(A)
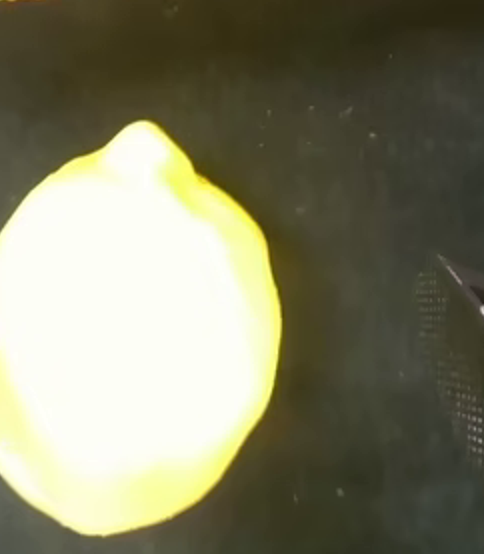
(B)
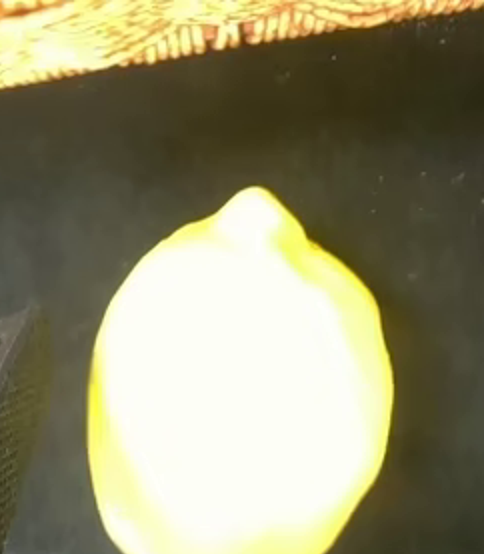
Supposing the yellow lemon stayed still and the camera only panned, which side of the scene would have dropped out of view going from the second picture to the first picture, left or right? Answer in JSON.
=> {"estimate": "left"}
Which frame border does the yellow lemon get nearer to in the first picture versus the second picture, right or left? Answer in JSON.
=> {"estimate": "left"}
